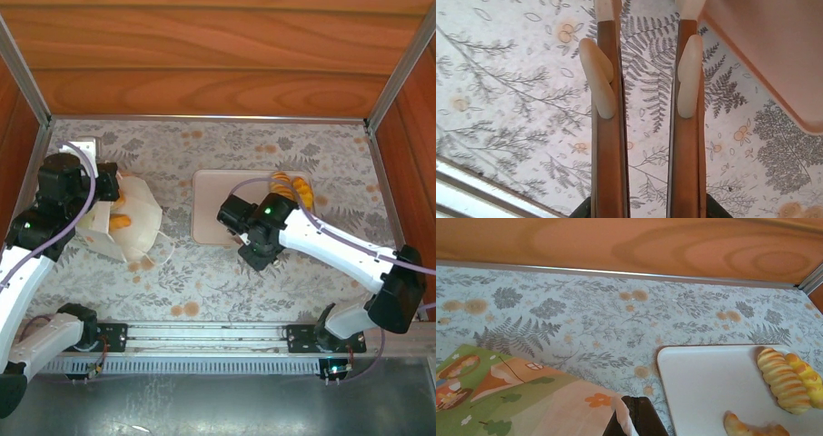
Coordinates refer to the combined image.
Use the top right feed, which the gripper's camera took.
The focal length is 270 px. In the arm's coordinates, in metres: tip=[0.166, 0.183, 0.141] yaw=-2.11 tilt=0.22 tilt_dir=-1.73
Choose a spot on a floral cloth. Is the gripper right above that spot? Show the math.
Floral cloth: pixel (510, 87)
Where the gripper would land: (647, 207)
Gap right in the image ≈ -0.075 m
Gap up in the image ≈ 0.012 m
Image right, in the arm's axes = (cos(yaw), sin(yaw)) = (cos(-2.11), sin(-2.11)) = (-0.513, -0.858)
Image up, in the arm's axes = (-sin(yaw), cos(yaw)) = (0.858, -0.513)
Move = gap right × image right + gap up × image up = -0.075 × (-0.513, -0.858) + 0.012 × (0.858, -0.513) = (0.049, 0.058) m
Target = tip + move = (0.166, 0.183) + (0.049, 0.058) = (0.215, 0.241) m
Distance to move = √(0.049² + 0.058²) = 0.076 m
Lined up (within 0.02 m)? 0.076 ≥ 0.02, so no
